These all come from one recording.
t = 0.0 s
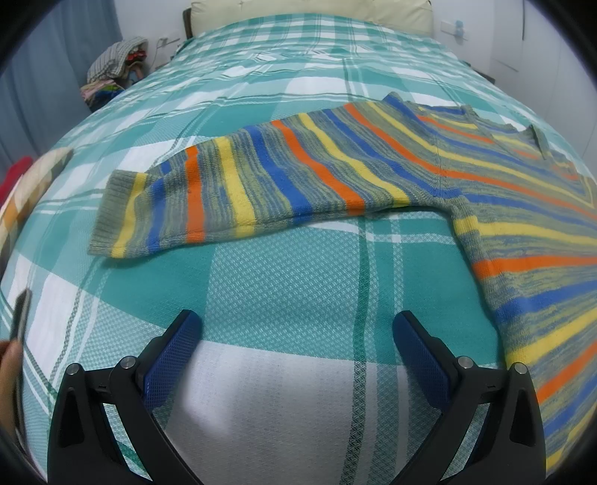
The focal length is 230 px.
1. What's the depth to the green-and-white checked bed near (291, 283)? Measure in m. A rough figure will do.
0.10
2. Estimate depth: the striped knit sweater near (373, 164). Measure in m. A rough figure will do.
0.15
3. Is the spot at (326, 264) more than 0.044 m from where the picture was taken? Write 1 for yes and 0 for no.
1
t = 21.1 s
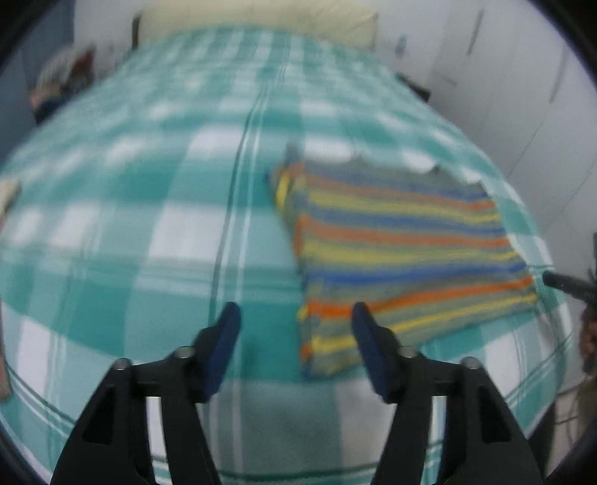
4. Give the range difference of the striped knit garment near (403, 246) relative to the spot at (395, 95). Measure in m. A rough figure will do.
-0.46
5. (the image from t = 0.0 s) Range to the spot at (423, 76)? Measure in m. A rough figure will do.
0.30
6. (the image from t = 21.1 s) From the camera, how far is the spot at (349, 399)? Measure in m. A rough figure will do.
0.15
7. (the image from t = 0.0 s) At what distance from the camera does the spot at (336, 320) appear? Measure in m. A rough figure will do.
0.09
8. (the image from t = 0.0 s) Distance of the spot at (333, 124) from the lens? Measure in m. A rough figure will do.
0.18
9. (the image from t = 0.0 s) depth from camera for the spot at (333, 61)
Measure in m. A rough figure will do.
0.38
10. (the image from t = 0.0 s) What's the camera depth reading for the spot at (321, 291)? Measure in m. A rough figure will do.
0.10
